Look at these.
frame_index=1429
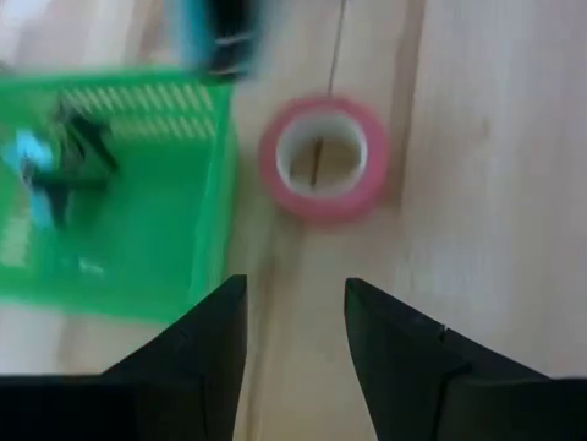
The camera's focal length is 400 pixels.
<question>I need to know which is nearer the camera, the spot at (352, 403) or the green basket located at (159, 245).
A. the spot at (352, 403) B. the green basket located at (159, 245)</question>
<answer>A. the spot at (352, 403)</answer>
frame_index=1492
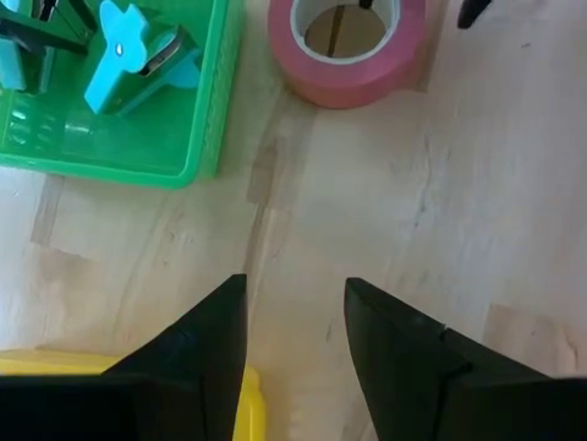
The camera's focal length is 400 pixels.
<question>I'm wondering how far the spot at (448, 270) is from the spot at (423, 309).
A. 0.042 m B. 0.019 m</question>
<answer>B. 0.019 m</answer>
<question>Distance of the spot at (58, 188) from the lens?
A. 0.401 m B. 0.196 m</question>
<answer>B. 0.196 m</answer>
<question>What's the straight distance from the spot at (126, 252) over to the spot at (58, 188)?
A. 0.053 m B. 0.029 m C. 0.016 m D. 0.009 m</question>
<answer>A. 0.053 m</answer>
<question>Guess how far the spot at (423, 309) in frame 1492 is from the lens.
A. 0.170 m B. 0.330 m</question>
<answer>A. 0.170 m</answer>
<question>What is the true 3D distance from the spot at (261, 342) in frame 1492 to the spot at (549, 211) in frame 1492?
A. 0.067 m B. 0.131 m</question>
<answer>B. 0.131 m</answer>
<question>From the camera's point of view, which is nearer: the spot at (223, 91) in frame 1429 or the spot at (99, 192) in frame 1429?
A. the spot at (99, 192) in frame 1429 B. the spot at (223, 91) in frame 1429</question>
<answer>B. the spot at (223, 91) in frame 1429</answer>
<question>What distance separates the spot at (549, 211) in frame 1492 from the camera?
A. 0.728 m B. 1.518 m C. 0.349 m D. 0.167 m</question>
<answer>D. 0.167 m</answer>
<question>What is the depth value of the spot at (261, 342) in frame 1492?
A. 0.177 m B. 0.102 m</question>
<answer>A. 0.177 m</answer>
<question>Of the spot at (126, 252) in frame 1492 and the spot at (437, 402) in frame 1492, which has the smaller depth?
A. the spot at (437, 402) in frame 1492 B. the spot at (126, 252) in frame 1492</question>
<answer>A. the spot at (437, 402) in frame 1492</answer>
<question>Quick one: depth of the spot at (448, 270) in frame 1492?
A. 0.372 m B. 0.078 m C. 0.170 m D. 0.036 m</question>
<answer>C. 0.170 m</answer>
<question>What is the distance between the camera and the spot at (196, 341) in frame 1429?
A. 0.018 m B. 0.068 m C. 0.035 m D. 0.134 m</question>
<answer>B. 0.068 m</answer>
